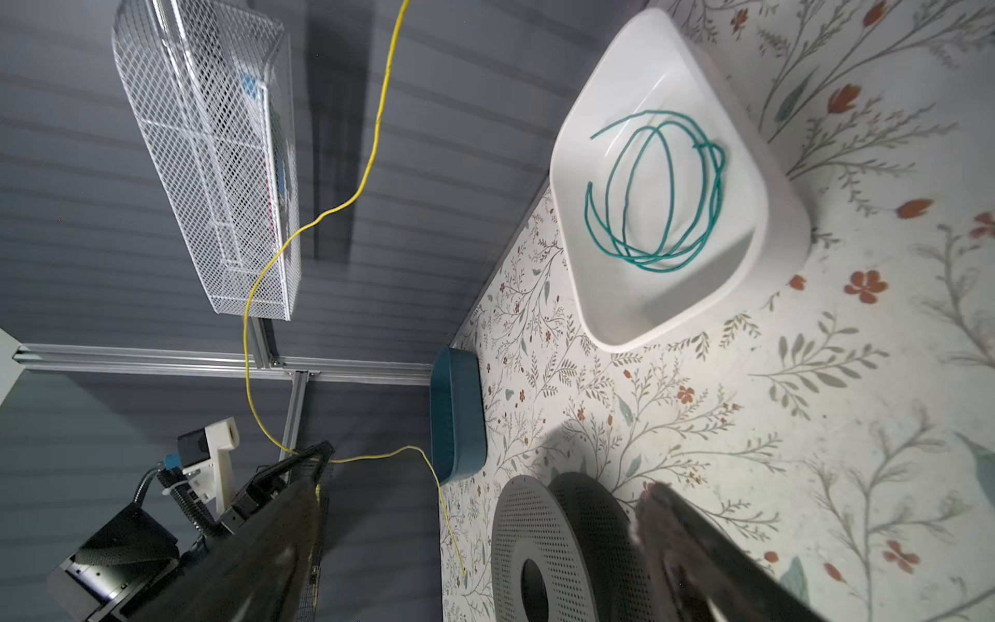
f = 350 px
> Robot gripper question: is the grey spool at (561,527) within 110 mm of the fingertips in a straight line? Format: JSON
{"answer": false}
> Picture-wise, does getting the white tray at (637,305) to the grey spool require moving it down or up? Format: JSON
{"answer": "down"}
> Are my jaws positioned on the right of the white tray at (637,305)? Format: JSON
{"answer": false}
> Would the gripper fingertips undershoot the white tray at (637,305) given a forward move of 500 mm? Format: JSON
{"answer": false}
